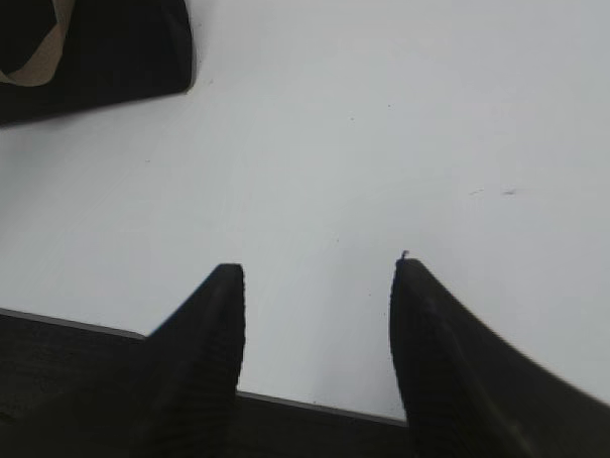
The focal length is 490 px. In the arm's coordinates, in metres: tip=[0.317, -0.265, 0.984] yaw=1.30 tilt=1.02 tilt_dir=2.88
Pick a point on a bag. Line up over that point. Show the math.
Bag: pixel (102, 44)
Going straight down, the gripper lands at: (319, 437)
Gap right in the image ≈ -0.168 m
Gap up in the image ≈ 0.278 m
Image right, in the arm's axes = (cos(yaw), sin(yaw)) = (cos(1.30), sin(1.30)) = (0.267, 0.964)
Image up, in the arm's axes = (-sin(yaw), cos(yaw)) = (-0.964, 0.267)
Move = gap right × image right + gap up × image up = -0.168 × (0.267, 0.964) + 0.278 × (-0.964, 0.267) = (-0.313, -0.088) m
Goal = tip + move = (0.317, -0.265) + (-0.313, -0.088) = (0.004, -0.353) m
Distance to move = √((-0.313)² + (-0.088)²) = 0.325 m
Already lined up (within 0.02 m)? 0.325 ≥ 0.02, so no
